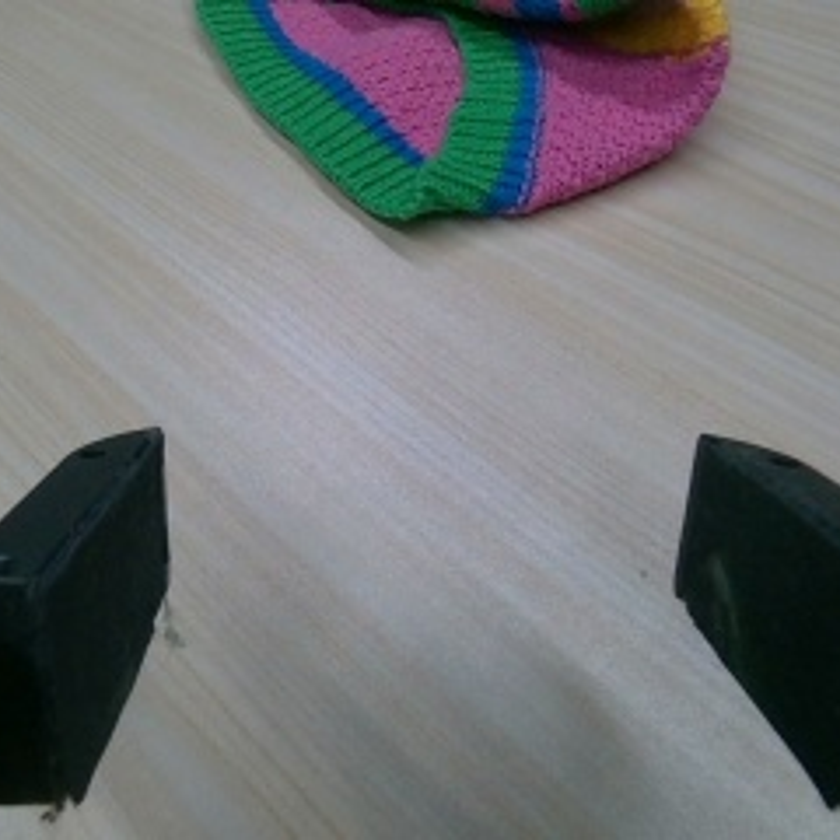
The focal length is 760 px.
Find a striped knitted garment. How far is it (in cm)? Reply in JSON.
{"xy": [456, 110], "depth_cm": 20.1}
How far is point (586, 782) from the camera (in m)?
0.114
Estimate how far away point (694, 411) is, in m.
0.150
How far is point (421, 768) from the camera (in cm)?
11.7
